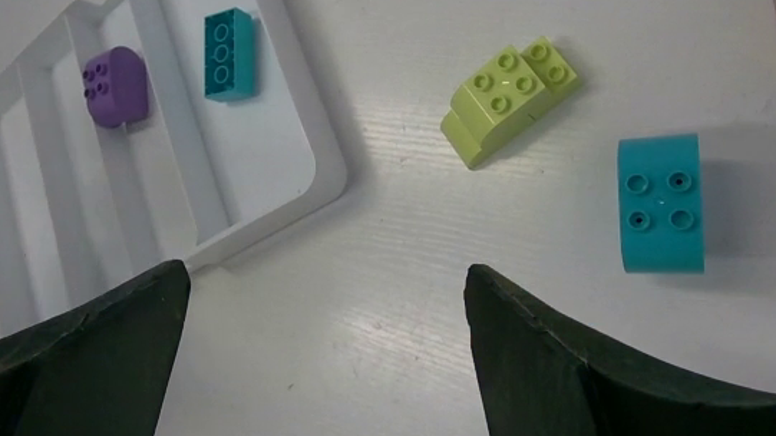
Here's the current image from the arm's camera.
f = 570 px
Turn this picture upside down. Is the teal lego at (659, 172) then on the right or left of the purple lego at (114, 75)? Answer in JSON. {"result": "left"}
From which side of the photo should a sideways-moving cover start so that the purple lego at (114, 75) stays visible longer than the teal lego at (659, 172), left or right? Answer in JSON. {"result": "right"}
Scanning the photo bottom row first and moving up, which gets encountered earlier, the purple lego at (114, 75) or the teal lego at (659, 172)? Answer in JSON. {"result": "the teal lego"}
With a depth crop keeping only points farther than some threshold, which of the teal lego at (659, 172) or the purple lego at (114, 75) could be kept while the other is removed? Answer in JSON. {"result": "the purple lego"}
